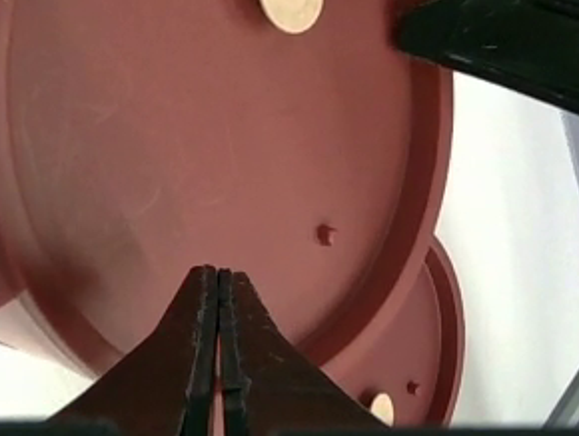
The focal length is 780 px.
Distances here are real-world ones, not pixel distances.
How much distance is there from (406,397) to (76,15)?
1.024ft

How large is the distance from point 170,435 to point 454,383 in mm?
369

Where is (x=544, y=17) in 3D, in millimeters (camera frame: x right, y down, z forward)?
(66, -52, 205)

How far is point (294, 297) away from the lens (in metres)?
0.186

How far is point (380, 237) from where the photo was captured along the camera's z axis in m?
0.209

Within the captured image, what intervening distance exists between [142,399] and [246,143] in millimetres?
95

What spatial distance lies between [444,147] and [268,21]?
0.071 meters

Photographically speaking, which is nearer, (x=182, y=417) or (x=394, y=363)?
(x=182, y=417)

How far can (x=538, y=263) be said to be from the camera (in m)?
0.626

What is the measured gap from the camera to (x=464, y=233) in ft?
1.796

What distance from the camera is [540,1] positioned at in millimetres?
204

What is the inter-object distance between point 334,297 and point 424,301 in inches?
8.72

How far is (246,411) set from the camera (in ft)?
0.262

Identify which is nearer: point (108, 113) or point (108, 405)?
point (108, 405)

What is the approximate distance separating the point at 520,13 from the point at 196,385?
0.511 ft

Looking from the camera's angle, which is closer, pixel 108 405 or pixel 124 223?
pixel 108 405

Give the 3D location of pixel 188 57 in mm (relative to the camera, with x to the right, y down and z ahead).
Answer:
(-21, -33, 157)

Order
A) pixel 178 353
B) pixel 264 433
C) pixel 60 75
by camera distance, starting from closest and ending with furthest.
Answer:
pixel 264 433 < pixel 178 353 < pixel 60 75

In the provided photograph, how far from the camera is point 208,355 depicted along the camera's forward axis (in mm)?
99

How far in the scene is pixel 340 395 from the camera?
0.087 m

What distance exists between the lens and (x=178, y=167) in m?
0.157

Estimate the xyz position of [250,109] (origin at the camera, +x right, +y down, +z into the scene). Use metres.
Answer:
(-0.009, -0.024, 0.171)

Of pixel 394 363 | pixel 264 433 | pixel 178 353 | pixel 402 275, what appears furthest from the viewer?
pixel 394 363
